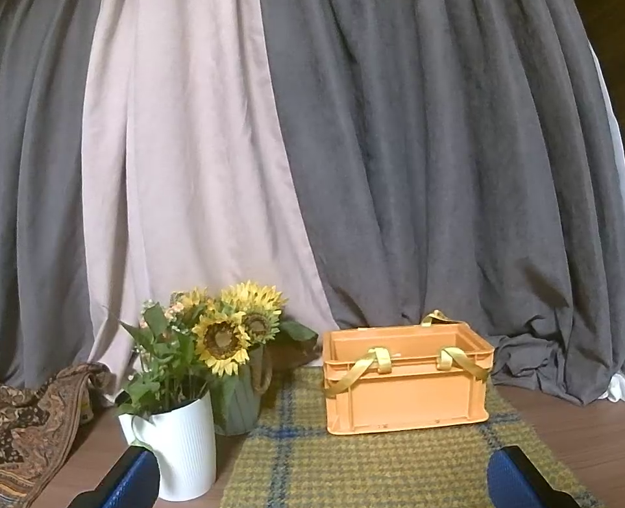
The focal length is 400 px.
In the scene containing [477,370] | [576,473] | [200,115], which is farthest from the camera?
[200,115]

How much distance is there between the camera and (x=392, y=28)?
2.435 feet

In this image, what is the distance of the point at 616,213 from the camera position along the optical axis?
60.4 cm

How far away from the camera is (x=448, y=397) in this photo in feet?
2.03

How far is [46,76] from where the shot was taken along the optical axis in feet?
2.39

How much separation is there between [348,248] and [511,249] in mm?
334

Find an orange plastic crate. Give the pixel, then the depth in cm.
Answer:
[407, 383], 61.6 cm

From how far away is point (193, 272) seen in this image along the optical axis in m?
0.77

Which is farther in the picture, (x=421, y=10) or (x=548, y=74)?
(x=421, y=10)

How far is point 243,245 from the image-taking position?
80.1 centimetres

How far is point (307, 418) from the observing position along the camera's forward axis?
2.292ft

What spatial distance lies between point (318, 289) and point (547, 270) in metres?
0.49

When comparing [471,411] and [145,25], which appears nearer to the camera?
[471,411]

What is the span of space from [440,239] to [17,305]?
1005mm

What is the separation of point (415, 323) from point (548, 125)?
1.673ft

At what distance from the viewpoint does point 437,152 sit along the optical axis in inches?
29.10

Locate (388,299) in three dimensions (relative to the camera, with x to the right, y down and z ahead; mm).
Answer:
(155, 91, 800)

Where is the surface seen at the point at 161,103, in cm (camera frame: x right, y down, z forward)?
(-30.6, -32.3, 74.3)
